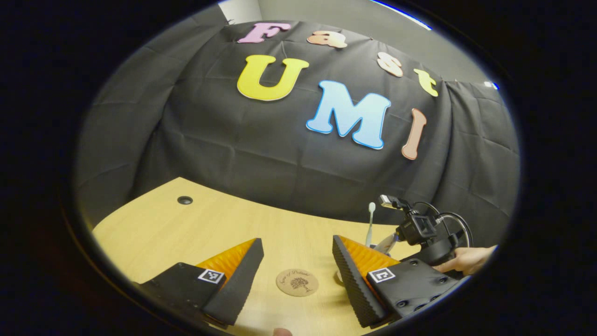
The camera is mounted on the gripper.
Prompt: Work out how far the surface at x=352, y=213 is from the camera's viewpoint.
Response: 766 mm

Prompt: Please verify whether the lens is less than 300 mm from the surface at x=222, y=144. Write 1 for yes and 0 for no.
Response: 0

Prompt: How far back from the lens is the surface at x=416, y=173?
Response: 729 mm

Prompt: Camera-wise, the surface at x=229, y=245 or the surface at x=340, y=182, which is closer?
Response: The surface at x=229, y=245

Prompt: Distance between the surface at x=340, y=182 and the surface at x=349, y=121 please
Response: 355 mm

